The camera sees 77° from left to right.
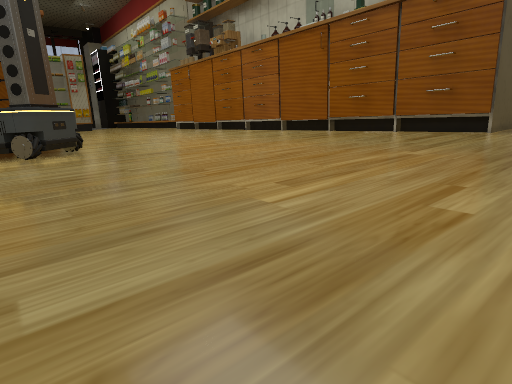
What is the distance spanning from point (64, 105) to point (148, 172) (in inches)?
242.12

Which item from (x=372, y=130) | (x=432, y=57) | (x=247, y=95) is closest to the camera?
(x=432, y=57)

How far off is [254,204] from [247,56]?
126.71 inches

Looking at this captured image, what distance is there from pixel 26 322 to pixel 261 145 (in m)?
1.567

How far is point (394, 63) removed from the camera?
89.47 inches

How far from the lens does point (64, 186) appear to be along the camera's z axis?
864mm

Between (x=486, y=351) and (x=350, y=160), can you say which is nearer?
(x=486, y=351)

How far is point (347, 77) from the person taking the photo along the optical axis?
2579 mm

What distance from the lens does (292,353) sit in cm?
22.6

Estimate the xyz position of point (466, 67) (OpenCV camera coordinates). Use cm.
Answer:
(127.6, -75.4, 194.6)

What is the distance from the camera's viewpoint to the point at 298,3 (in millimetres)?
3512

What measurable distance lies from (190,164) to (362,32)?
1958mm

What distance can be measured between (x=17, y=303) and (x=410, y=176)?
2.619 ft

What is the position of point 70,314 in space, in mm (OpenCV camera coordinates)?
(-164, 108, 284)

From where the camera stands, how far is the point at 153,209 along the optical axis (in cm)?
60.5

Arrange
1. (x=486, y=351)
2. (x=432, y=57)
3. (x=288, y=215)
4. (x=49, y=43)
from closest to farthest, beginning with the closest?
(x=486, y=351) → (x=288, y=215) → (x=432, y=57) → (x=49, y=43)

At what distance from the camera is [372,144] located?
1.581 meters

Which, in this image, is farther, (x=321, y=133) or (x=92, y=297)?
(x=321, y=133)

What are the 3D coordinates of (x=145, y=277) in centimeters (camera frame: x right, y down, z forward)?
(-11.9, 9.2, 34.5)

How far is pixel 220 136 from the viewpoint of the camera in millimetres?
2758

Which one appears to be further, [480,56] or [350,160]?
[480,56]

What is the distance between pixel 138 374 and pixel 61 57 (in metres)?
7.208

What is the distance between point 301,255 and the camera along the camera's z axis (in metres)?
0.382
